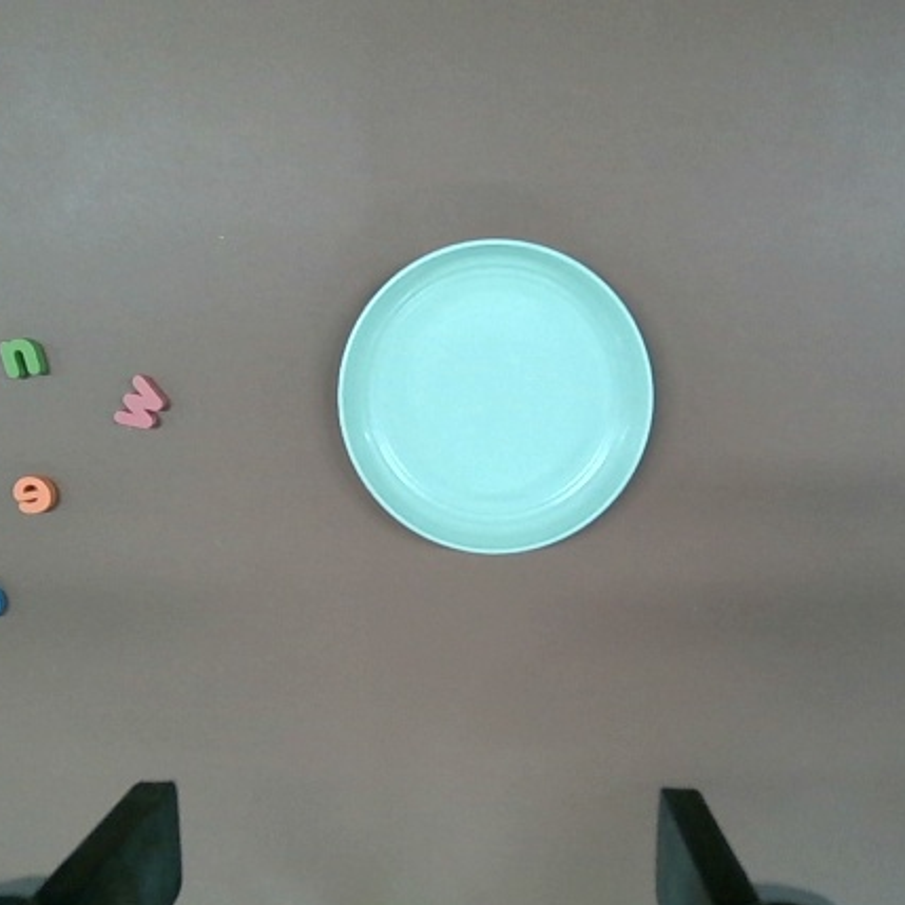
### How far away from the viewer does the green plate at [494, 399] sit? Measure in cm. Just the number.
53.6

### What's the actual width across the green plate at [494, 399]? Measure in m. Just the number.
0.198

